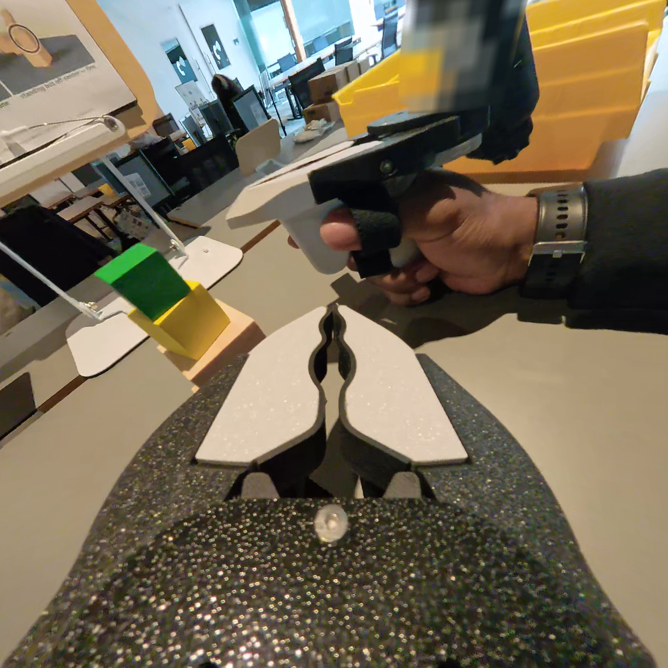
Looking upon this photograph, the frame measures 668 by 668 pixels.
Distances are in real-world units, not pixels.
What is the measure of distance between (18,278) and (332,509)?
2880mm

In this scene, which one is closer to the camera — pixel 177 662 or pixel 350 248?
pixel 177 662

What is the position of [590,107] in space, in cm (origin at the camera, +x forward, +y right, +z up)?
(23.7, 21.7, 19.2)

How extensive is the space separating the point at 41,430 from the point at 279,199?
12.58 inches

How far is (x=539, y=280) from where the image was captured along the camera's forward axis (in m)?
0.172

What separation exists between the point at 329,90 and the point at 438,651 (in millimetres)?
2892

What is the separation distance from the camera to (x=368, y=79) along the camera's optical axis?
1.242 ft

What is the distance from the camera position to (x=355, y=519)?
5.1 cm

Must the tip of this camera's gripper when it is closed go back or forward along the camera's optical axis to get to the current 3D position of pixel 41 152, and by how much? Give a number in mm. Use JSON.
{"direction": "forward", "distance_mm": 135}

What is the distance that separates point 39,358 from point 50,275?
2.356 m

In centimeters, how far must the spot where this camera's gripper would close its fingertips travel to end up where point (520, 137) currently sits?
15.6

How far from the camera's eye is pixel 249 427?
71mm

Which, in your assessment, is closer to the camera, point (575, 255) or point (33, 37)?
point (575, 255)

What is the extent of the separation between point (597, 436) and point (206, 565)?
6.98 inches

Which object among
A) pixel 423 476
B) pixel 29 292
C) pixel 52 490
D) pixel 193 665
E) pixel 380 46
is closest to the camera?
pixel 193 665

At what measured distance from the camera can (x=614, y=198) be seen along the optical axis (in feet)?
0.483

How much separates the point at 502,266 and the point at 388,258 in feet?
0.244

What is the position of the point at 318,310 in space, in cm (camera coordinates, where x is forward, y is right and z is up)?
(12.3, -0.7, 1.0)

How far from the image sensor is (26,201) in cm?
434.5

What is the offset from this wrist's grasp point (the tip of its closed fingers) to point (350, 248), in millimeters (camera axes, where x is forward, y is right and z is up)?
(11, 9, 37)

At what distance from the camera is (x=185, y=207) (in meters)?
1.991

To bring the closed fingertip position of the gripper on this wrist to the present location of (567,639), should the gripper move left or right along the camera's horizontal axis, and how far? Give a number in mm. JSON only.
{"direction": "right", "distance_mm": 32}

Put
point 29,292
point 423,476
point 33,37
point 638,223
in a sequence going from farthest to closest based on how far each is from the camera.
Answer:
point 29,292 → point 33,37 → point 638,223 → point 423,476

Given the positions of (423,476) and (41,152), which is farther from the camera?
(41,152)

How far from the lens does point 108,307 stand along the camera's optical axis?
37.3cm

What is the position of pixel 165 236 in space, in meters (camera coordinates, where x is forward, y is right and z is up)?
(1.877, -1.131, 0.656)

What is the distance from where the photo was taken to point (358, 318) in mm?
118
